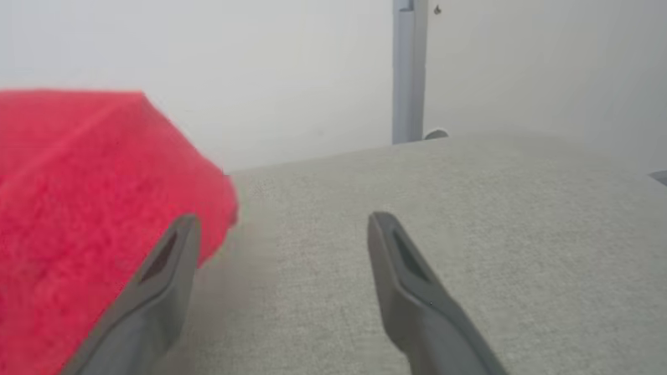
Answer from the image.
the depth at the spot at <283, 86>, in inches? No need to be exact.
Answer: Approximately 20 inches.
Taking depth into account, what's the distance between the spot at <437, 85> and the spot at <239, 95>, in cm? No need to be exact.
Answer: Approximately 30 centimeters.
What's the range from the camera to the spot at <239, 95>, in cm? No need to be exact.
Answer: Approximately 50 centimeters.
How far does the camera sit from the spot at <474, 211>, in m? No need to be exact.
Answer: Approximately 0.32 meters.
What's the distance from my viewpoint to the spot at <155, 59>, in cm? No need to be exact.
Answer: Approximately 46 centimeters.
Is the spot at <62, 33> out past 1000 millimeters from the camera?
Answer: No.
